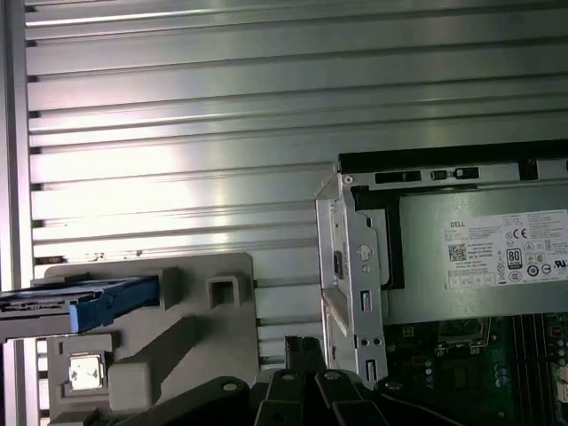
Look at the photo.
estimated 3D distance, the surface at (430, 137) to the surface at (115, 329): 15.2 inches
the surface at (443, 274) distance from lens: 8.2 inches
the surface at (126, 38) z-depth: 15.1 inches
